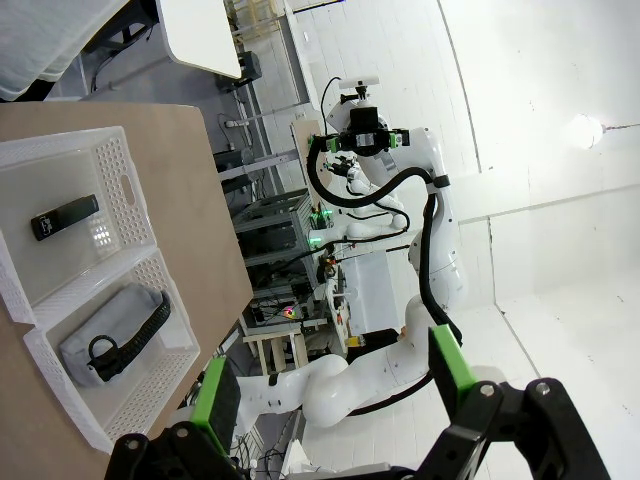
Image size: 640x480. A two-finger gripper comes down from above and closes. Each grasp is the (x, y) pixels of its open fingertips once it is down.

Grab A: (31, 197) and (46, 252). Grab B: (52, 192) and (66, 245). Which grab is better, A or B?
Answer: B

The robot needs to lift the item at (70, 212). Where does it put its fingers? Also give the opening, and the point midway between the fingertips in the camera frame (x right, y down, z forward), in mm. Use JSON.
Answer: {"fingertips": [[56, 201], [68, 233]], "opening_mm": 51, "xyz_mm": [-374, -41, 429]}

